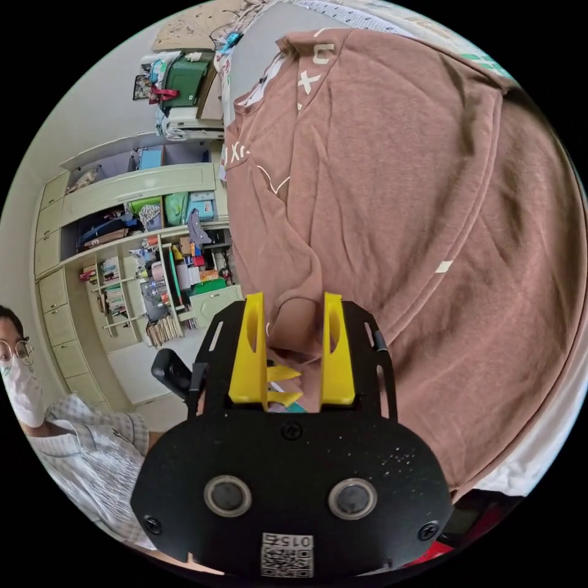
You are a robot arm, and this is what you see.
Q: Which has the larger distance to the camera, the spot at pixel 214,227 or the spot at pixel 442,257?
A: The spot at pixel 214,227, I'd say.
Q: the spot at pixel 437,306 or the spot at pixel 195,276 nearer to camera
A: The nearer one is the spot at pixel 437,306.
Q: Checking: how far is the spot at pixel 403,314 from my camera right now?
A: It's about 0.15 meters away.
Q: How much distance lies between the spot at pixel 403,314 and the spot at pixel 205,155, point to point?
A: Somewhere around 3.54 meters.
